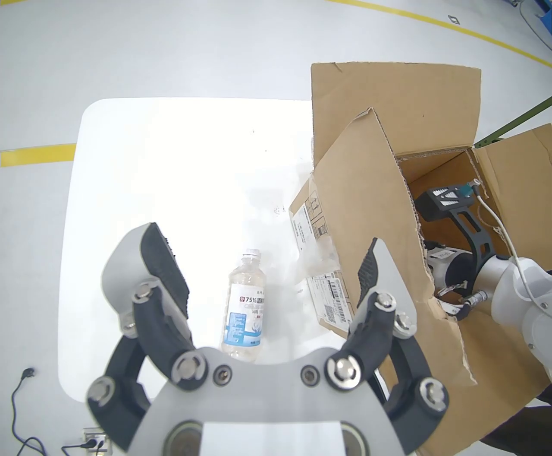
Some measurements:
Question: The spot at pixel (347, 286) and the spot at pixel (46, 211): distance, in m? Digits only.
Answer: 0.564

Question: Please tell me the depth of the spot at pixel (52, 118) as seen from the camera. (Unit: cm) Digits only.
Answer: 42.6

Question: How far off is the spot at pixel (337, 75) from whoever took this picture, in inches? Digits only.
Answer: 9.3

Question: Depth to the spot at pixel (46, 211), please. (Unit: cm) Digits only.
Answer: 37.9

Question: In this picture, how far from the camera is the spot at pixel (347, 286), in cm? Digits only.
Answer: 24.9

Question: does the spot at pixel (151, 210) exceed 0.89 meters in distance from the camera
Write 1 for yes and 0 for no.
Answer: 0

